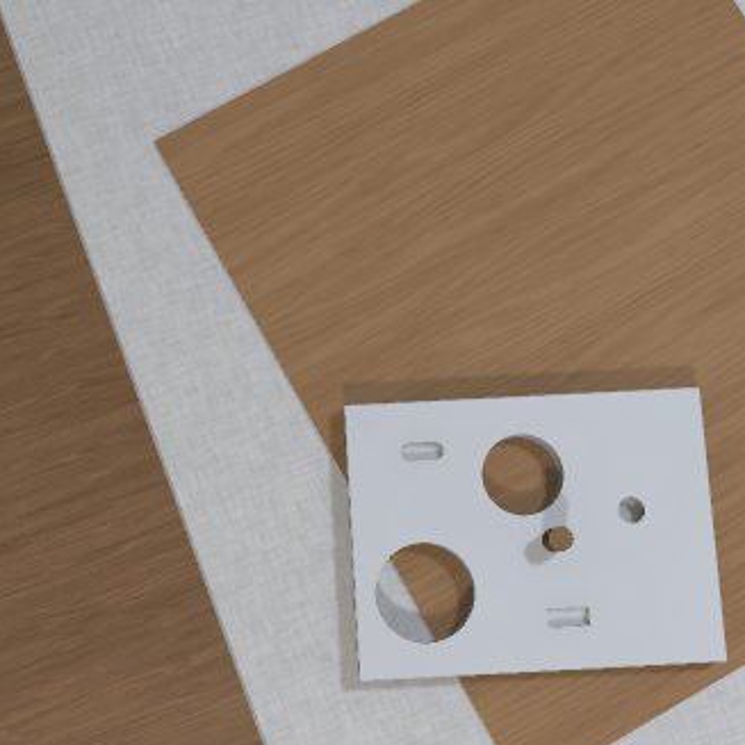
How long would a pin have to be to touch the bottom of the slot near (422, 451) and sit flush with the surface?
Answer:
Around 0.5cm.
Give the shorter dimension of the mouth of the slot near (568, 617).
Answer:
Around 0.9cm.
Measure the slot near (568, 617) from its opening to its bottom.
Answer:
Around 0.4cm.
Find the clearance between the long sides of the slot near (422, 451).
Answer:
Around 0.9cm.
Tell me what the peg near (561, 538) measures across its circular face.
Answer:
Around 1.2cm.
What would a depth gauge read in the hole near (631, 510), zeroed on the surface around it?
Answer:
Around 0.9cm.
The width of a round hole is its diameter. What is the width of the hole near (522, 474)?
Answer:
Around 4.2cm.
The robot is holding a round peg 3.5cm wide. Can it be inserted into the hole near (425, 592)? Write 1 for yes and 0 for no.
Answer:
1
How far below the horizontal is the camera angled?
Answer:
Around 78 deg.
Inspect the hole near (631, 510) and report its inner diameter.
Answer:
Around 1.3cm.
